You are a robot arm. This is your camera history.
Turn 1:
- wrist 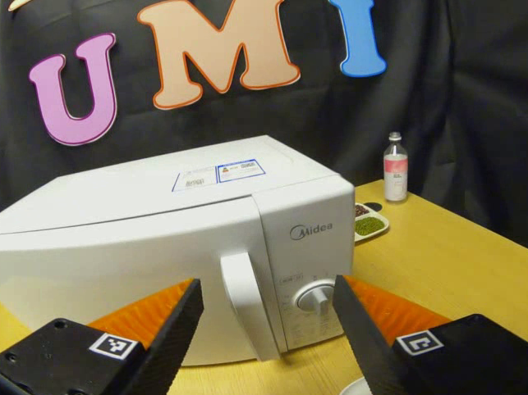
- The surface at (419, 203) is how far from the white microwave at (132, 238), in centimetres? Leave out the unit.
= 61.8
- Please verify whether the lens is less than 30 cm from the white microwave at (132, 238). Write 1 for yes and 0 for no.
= 1
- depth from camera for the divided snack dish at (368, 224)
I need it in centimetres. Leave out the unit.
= 51.7
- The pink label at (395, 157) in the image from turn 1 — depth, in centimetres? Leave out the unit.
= 53.2
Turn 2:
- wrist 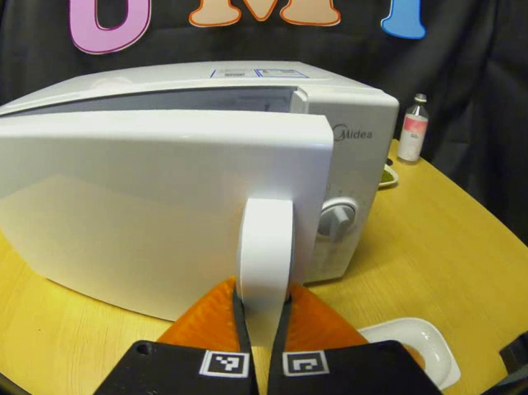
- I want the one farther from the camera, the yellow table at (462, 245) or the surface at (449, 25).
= surface at (449, 25)
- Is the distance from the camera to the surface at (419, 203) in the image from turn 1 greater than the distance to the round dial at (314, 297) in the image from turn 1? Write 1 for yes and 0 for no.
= 1
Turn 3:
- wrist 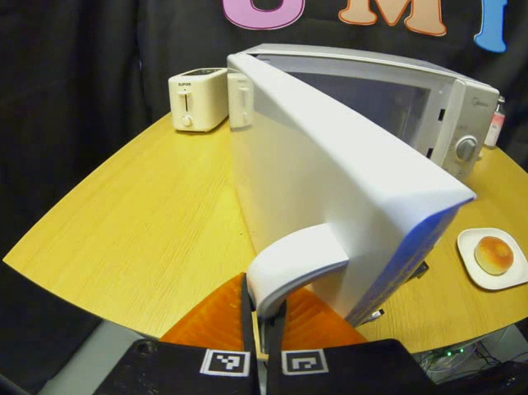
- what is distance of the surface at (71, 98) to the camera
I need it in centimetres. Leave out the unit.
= 53.2
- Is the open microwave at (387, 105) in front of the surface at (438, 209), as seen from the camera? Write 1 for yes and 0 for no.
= 0
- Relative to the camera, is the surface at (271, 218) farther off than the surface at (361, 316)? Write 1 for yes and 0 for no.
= 1
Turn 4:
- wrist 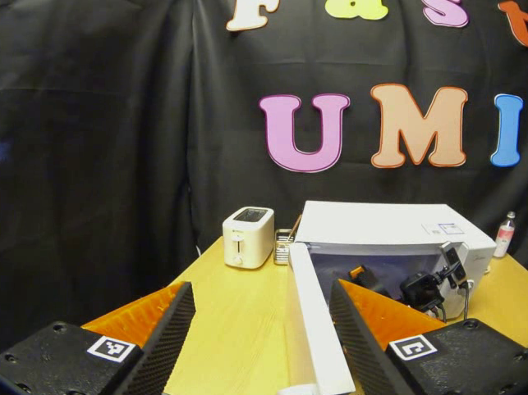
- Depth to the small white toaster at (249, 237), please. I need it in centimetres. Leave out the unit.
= 72.9
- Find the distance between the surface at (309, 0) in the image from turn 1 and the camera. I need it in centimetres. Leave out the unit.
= 47.6
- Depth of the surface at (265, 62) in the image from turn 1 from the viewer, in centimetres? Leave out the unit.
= 53.6
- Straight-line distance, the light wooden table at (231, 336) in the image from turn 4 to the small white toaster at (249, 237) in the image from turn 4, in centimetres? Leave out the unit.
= 32.2
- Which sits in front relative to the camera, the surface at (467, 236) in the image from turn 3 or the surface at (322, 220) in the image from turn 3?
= surface at (322, 220) in the image from turn 3
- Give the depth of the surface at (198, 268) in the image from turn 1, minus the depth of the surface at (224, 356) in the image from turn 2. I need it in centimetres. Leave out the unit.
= 10.3
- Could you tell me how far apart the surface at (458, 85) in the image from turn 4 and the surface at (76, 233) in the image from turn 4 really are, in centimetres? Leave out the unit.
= 129.4
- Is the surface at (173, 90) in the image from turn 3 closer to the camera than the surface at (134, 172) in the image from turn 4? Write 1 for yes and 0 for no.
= 1
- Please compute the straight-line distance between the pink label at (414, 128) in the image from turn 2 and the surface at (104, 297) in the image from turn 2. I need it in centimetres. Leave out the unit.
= 65.7
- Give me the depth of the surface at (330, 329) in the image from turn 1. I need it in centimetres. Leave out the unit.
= 23.8
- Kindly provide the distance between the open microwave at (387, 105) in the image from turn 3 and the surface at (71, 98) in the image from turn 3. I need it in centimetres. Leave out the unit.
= 76.8
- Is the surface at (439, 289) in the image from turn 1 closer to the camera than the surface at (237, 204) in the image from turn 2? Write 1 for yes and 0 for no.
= 0
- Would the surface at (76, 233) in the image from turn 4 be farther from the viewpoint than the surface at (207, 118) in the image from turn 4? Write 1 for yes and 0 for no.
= 0
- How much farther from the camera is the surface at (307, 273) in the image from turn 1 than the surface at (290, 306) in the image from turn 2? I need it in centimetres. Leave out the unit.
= 8.3
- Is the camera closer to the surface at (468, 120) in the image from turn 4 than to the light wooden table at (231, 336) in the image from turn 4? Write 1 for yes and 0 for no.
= 0
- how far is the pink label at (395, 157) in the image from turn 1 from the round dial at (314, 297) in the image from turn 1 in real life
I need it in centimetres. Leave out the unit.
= 45.7
